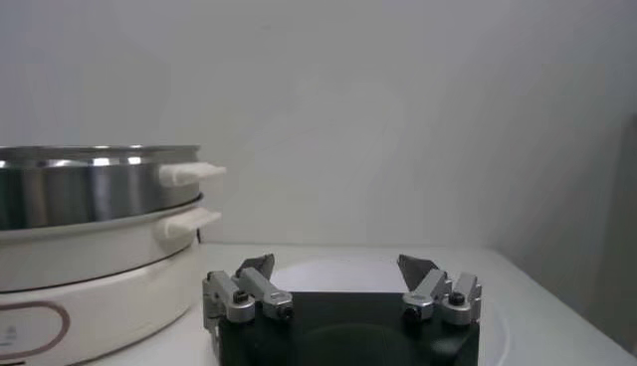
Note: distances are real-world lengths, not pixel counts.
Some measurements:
Q1. What's the distance between the point at [379, 246] and the point at [11, 213]?
A1. About 601 millimetres apart.

Q2. Tell me how far into the scene the point at [132, 227] sits, measured from the camera.
A2. About 341 millimetres from the camera.

Q3. For this image, is the camera closer to the point at [90, 341] or not, when compared with the point at [573, 39]? Reply YES or NO.
A3. YES.

Q4. Measure the point at [573, 39] to the point at [416, 123], straight line.
A4. It comes to 332 millimetres.

Q5. What distance is there between the point at [132, 227] and the point at [90, 341]?
A5. 118 millimetres

